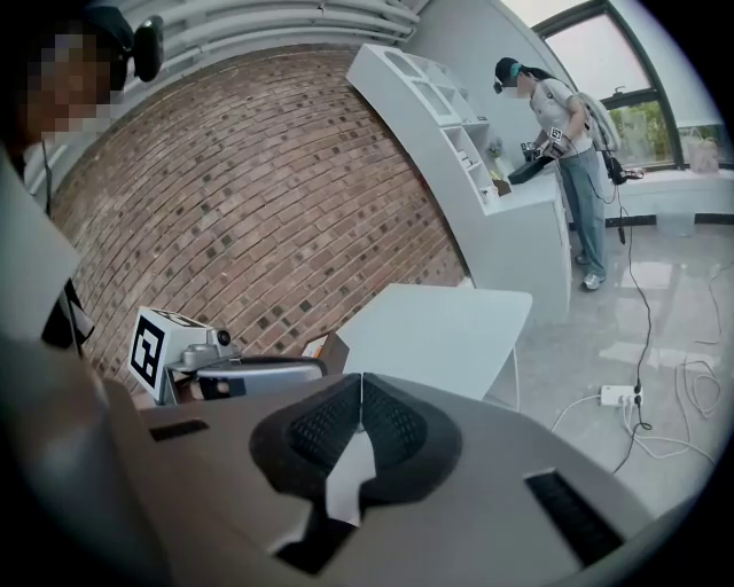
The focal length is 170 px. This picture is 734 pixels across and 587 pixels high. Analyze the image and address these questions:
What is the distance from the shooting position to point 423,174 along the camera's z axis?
0.88 meters

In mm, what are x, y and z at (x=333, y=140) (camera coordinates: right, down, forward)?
(-177, -791, 724)

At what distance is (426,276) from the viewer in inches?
39.58

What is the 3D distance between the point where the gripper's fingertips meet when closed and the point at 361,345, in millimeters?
462

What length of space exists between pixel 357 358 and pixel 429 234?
85.7 cm

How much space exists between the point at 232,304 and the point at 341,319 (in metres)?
0.48

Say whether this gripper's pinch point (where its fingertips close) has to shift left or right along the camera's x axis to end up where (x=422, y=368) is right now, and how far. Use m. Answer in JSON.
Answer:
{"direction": "right", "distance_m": 0.124}

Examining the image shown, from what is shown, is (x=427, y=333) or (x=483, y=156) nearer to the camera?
(x=427, y=333)

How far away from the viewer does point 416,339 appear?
1.387ft

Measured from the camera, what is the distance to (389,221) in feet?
2.89

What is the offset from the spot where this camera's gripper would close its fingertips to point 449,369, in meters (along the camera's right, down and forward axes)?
(0.165, 0.097, 0.193)

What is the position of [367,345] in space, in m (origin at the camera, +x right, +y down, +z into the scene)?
(0.001, 0.170, 0.533)

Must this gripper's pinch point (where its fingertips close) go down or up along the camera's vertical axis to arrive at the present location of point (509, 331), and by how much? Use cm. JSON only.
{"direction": "down", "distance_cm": 2.3}

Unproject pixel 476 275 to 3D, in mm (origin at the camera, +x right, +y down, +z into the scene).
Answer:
(757, -113, 1080)

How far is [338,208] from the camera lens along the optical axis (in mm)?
764

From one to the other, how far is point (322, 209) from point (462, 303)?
0.68 metres

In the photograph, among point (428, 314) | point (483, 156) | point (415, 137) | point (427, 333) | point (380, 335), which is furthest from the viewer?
point (483, 156)

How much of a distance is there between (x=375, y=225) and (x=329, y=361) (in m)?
0.68

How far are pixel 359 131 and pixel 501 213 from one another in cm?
89.7

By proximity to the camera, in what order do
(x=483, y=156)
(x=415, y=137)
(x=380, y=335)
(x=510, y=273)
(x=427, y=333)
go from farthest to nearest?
(x=483, y=156) → (x=510, y=273) → (x=415, y=137) → (x=380, y=335) → (x=427, y=333)

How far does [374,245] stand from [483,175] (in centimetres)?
84.6

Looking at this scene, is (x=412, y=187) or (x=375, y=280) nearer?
(x=375, y=280)

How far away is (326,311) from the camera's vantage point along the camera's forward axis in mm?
764

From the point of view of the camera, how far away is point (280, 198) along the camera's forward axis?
25.67 inches

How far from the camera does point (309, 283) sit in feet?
2.39

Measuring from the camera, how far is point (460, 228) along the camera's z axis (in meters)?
0.95
